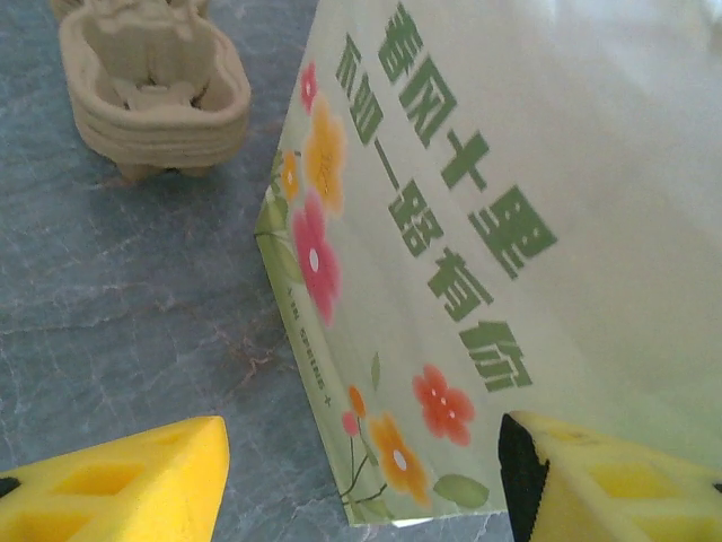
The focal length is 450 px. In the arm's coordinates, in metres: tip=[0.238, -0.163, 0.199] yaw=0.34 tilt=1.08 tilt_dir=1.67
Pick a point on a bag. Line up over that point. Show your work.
Bag: at (490, 230)
Spot straight below the gripper: (225, 509)
Offset right in the picture ≈ 0.029 m
Offset up in the picture ≈ 0.049 m
Picture right, in the arm's axes = (cos(yaw), sin(yaw)) = (cos(0.34), sin(0.34)) = (0.943, 0.333)
Picture up, in the arm's axes = (-sin(yaw), cos(yaw)) = (-0.333, 0.943)
Move = offset right × picture right + offset up × picture up = 0.029 × (0.943, 0.333) + 0.049 × (-0.333, 0.943) = (0.011, 0.056) m
Goal = tip + move = (0.238, -0.163) + (0.011, 0.056) = (0.249, -0.107) m
Length of the move = √(0.011² + 0.056²) = 0.057 m
Lined up before moving (within 0.02 m)? 0.057 ≥ 0.02, so no
